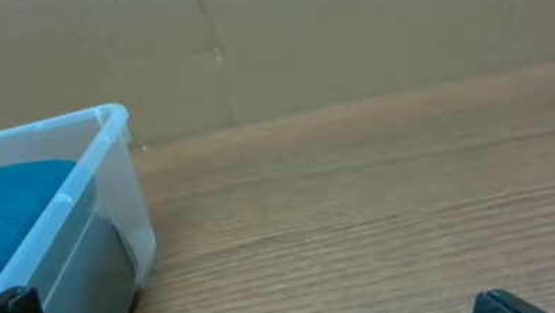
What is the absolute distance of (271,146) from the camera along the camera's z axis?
0.565 m

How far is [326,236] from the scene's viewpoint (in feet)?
1.303

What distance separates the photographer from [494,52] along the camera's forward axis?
1.980 feet

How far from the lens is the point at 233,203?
1.559ft

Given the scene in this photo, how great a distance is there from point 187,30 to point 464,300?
45.4 centimetres

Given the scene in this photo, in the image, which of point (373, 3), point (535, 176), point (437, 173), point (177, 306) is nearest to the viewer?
point (177, 306)

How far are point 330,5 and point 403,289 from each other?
379 mm

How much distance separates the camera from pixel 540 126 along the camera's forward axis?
0.466m

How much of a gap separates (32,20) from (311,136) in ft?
1.307

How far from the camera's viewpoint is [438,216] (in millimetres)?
387

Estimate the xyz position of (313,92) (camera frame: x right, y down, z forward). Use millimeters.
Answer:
(48, -88, 632)

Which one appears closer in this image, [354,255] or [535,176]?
[354,255]

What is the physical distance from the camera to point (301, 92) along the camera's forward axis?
0.633 m

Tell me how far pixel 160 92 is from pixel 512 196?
44.9cm

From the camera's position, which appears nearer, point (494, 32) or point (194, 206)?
point (194, 206)

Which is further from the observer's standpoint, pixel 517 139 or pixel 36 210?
pixel 517 139

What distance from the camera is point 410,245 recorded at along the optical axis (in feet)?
1.196

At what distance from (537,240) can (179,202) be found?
13.15 inches

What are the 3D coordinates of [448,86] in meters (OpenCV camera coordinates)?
(0.216, -0.089, 0.593)

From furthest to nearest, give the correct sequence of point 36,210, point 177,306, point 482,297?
point 177,306 → point 36,210 → point 482,297

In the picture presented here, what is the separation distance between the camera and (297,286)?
35.5 centimetres

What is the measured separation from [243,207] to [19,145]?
222mm

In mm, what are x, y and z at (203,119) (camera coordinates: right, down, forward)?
(-106, -53, 653)
